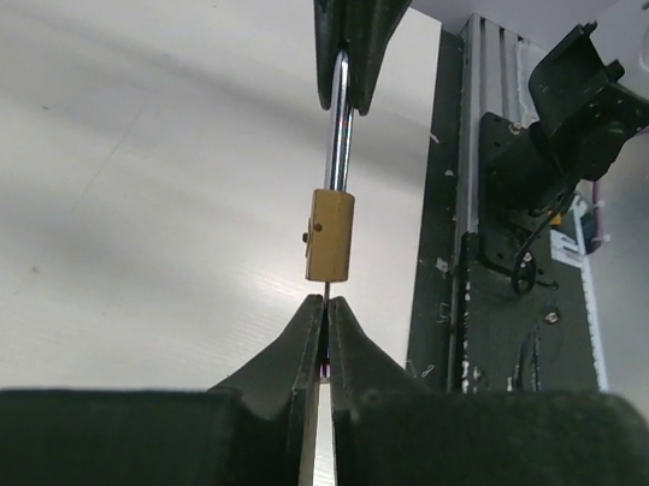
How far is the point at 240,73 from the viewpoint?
1.367ft

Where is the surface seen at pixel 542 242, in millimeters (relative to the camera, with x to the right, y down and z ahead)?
(196, -1, 415)

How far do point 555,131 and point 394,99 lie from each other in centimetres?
17.3

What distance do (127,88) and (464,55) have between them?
41.8 cm

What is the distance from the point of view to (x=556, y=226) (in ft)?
1.48

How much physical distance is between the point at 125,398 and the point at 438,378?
0.33 m

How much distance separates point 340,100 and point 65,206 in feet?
0.77

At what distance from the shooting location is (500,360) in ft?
1.12

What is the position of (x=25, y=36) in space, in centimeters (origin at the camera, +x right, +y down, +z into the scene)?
(-22.9, -15.8, 36.1)

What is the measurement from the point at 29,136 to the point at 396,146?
291 mm

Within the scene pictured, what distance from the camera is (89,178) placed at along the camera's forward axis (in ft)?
1.03

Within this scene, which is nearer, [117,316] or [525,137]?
[117,316]

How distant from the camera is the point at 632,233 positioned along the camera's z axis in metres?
0.48

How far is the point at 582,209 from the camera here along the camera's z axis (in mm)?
474

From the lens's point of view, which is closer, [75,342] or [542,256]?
[75,342]

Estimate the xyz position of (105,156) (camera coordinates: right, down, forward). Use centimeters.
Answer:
(-15.2, -6.0, 32.8)

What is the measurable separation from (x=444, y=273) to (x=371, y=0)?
0.968ft

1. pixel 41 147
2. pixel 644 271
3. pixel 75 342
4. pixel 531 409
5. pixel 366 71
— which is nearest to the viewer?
pixel 531 409

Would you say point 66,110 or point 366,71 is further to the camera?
point 66,110

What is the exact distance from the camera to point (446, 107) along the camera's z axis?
518mm

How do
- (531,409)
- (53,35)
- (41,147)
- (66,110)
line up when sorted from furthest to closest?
(53,35) → (66,110) → (41,147) → (531,409)

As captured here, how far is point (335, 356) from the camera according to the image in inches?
3.81

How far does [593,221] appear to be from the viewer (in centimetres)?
46.5
